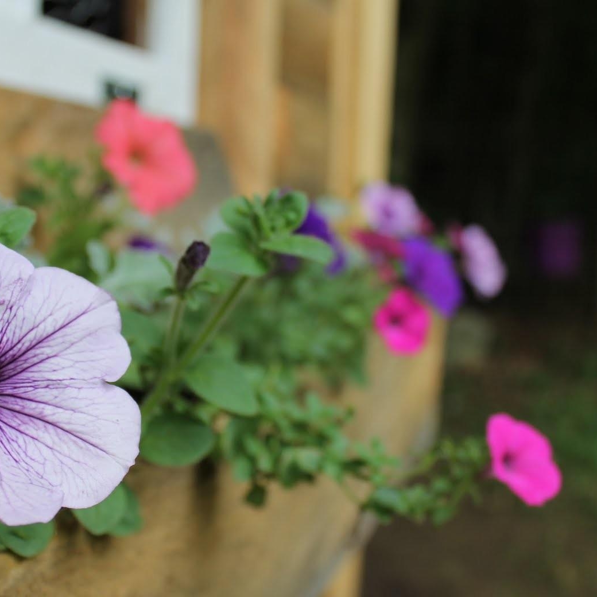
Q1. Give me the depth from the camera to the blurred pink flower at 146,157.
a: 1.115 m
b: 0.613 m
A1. b

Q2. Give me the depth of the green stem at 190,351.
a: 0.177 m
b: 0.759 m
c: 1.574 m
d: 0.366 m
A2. d

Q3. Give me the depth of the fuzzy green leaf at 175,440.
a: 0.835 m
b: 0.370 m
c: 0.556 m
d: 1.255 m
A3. b

